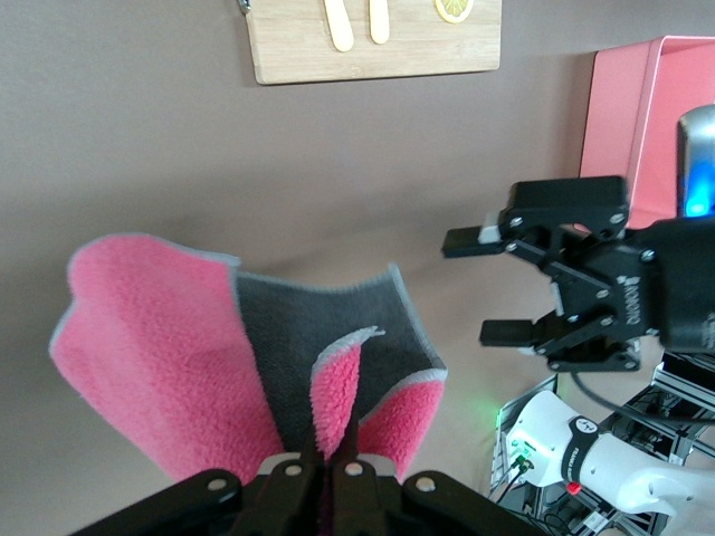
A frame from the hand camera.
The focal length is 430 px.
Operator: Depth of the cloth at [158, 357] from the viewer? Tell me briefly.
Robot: Around 0.185 m.
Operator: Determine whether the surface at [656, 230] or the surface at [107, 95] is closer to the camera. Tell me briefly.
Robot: I'd say the surface at [656, 230].
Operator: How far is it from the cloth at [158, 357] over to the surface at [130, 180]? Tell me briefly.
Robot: I get 0.264 m.
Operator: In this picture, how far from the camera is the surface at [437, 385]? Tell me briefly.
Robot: Around 0.193 m.
